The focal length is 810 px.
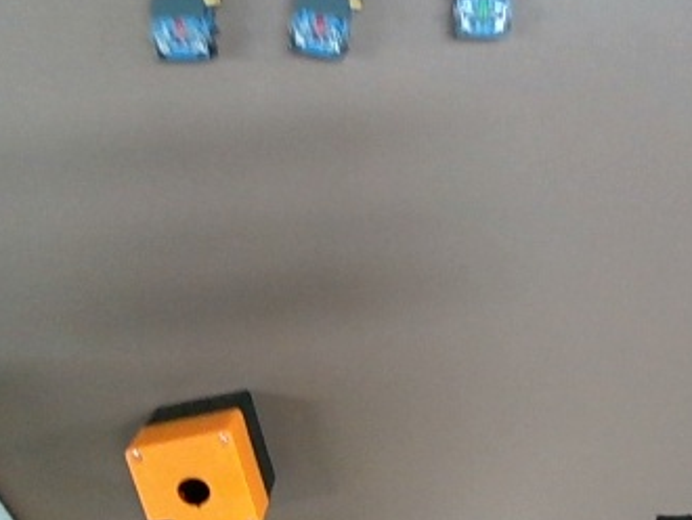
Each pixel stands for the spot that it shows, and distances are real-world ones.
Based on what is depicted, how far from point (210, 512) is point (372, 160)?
0.856ft

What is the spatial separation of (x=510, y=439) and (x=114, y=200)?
1.082 feet

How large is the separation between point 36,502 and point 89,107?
0.30m

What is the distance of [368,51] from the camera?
531 millimetres

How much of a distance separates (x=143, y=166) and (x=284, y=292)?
126 millimetres

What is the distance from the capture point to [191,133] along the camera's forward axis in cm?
55.8

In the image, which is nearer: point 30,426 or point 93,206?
point 93,206

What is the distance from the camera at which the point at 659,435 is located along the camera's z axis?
1.937 feet

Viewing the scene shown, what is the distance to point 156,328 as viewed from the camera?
601 mm

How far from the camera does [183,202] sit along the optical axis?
0.57 meters

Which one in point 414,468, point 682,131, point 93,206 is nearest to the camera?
point 682,131

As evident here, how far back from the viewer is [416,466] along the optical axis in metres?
0.61

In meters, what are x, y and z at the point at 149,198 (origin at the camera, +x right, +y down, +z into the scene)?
(-0.130, -0.042, 0.574)

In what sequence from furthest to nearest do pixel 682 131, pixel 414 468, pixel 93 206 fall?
pixel 414 468, pixel 93 206, pixel 682 131

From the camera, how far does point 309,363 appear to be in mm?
598

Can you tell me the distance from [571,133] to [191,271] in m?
0.28

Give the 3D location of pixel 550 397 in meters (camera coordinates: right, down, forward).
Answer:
(0.151, 0.102, 0.590)

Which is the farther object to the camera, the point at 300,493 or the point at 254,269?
the point at 300,493

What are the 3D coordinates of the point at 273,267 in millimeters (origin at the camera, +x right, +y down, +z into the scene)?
(-48, 5, 580)

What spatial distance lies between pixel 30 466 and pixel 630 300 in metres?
0.46

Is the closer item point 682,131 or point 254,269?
point 682,131

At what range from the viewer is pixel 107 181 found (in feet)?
1.88

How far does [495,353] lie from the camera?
583 mm
